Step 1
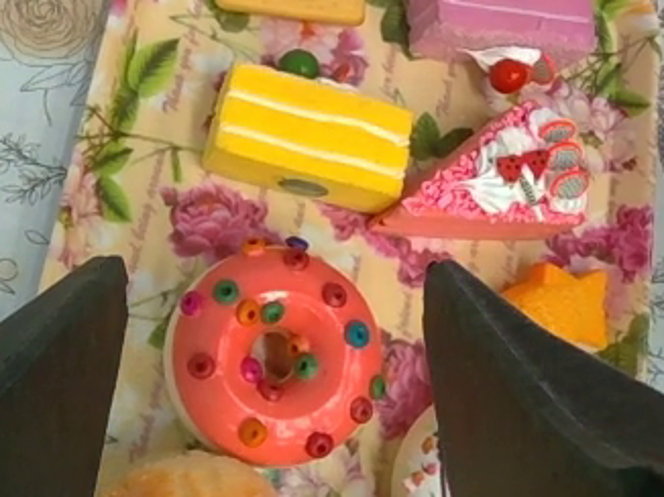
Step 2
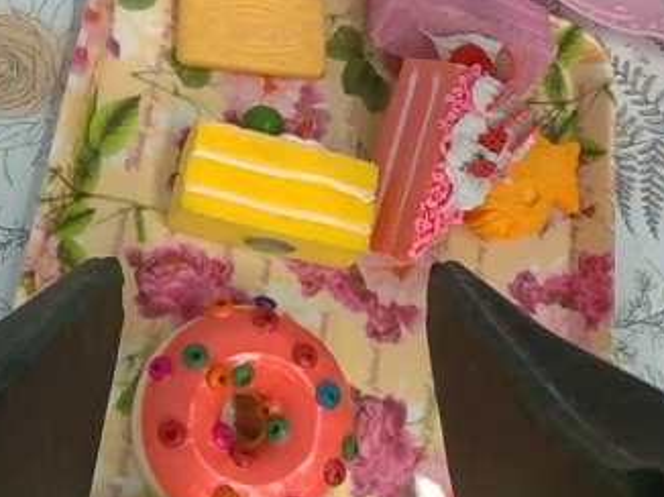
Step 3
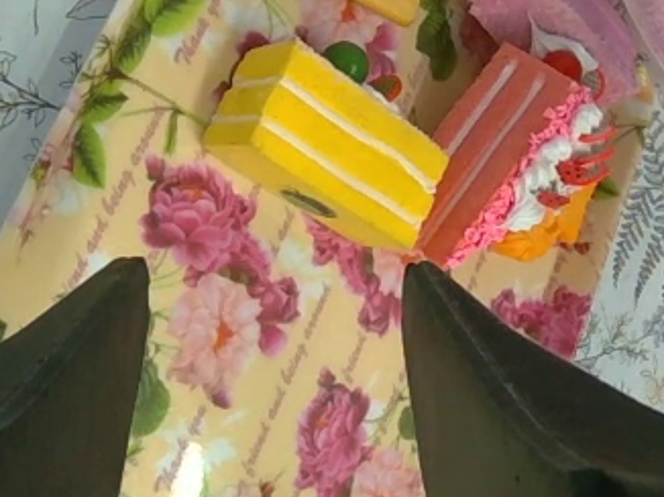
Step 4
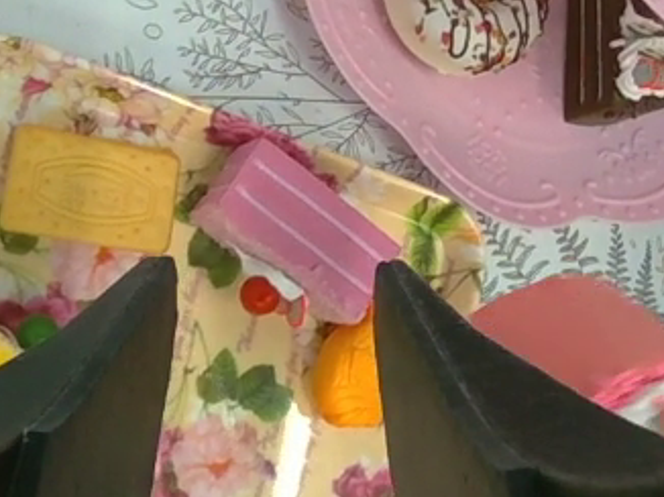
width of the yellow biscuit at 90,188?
I'd put it at 1.3 in.
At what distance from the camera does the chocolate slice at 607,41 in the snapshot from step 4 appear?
Depth: 14.4 in.
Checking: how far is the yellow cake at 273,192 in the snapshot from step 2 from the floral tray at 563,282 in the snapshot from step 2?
About 5.2 in.
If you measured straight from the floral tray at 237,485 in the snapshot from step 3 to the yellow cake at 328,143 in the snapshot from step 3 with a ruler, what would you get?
I'd say 4.1 in.
